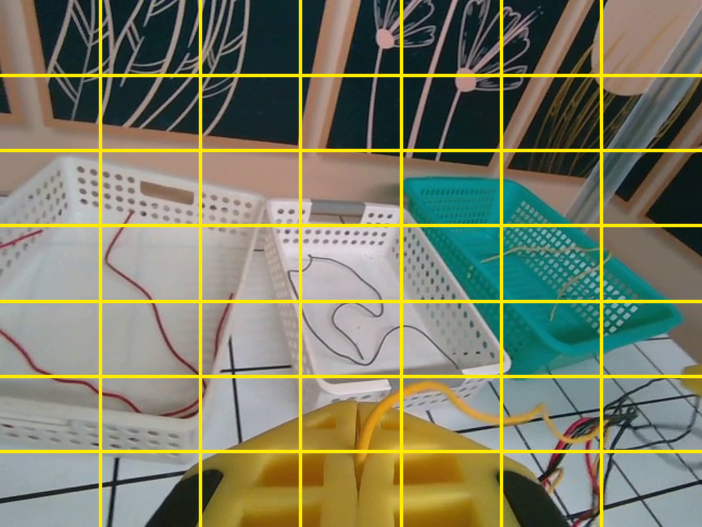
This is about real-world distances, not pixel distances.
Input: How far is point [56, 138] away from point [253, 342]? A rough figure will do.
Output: The distance is about 36 centimeters.
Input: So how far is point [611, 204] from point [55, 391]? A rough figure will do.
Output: Just about 95 centimeters.
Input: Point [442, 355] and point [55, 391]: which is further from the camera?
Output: The more distant is point [442, 355].
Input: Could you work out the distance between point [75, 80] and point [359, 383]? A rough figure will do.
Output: Around 48 centimeters, point to point.
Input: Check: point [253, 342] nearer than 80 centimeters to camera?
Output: yep
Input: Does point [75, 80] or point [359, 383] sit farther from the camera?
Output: Point [75, 80], I'd say.
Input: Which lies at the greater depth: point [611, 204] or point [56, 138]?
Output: Point [611, 204].
